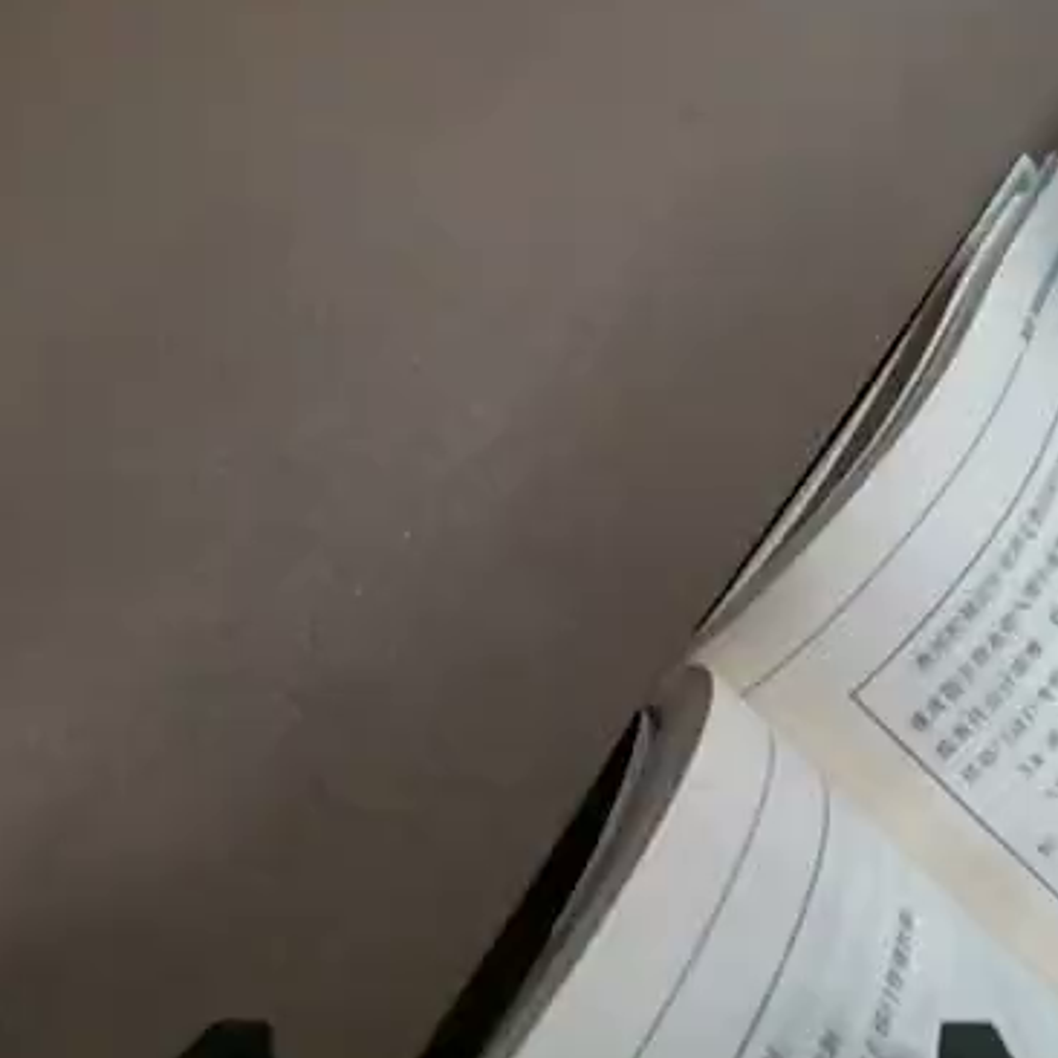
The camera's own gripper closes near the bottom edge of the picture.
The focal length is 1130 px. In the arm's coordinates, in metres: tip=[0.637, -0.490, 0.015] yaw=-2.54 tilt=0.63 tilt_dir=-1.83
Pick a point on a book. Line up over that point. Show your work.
Book: at (1056, 738)
Where the gripper would land: (613, 1038)
Gap right in the picture ≈ 0.077 m
Gap up in the picture ≈ 0.048 m
Picture right, in the arm's axes = (cos(yaw), sin(yaw)) = (cos(-2.54), sin(-2.54)) = (-0.824, -0.566)
Picture up, in the arm's axes = (-sin(yaw), cos(yaw)) = (0.566, -0.824)
Move = gap right × picture right + gap up × picture up = 0.077 × (-0.824, -0.566) + 0.048 × (0.566, -0.824) = (-0.036, -0.083) m
Target = tip + move = (0.637, -0.490) + (-0.036, -0.083) = (0.601, -0.573) m
Length of the move = √((-0.036)² + (-0.083)²) = 0.090 m
Already lined up (within 0.02 m)? 0.090 ≥ 0.02, so no
